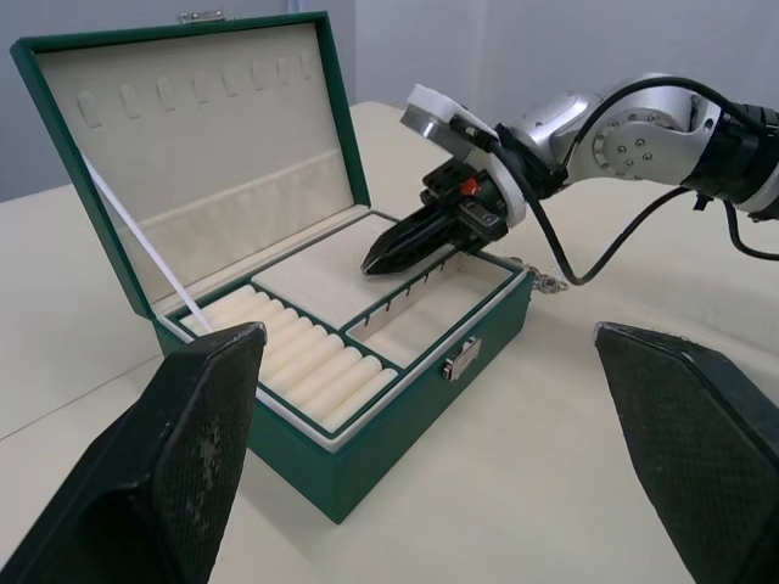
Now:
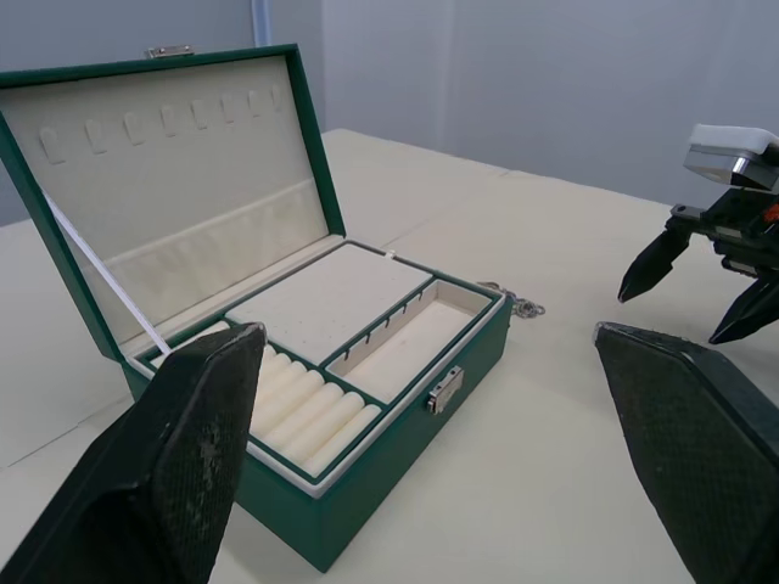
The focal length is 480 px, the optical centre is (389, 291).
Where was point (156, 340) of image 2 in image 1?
[186, 299]
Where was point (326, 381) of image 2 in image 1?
[346, 345]
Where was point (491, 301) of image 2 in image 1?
[511, 274]
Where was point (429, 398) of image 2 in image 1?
[445, 365]
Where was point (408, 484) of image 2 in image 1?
[422, 447]
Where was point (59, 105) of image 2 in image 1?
[96, 70]
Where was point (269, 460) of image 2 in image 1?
[289, 415]
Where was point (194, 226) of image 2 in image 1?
[223, 192]
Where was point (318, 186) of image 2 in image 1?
[344, 156]
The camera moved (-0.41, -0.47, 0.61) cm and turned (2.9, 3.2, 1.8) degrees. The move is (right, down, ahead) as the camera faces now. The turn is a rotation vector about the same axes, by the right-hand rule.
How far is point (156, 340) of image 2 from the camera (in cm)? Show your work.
Same point in image 1: (186, 299)
Lens distortion: small
Without the rotation = (186, 299) rotated by (-2.9, -3.2, -1.8) degrees = (154, 331)
Disparity in y = 331 - 340 = -9 px, too small to triangulate
Depth ≈ 25.2 cm
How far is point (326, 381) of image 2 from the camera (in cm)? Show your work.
Same point in image 1: (346, 345)
Lens distortion: small
Without the rotation = (346, 345) rotated by (-2.9, -3.2, -1.8) degrees = (321, 372)
Disparity in y = 372 - 381 = -9 px, too small to triangulate
Depth ≈ 29.4 cm
